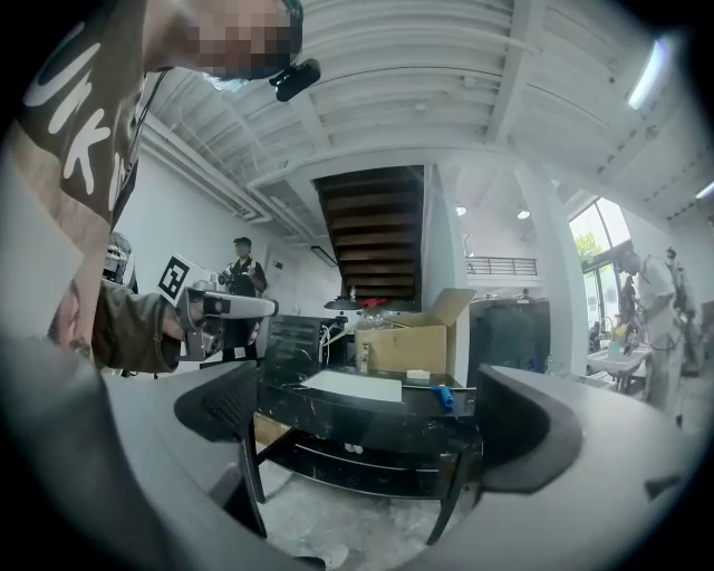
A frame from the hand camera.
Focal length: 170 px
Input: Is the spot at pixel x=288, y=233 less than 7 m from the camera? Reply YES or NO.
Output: YES.
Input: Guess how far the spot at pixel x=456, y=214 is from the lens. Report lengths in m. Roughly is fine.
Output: 1.3 m.
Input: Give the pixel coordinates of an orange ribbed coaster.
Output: No orange ribbed coaster in view, so I can't say.
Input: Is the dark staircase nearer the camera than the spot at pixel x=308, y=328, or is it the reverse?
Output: The spot at pixel x=308, y=328.
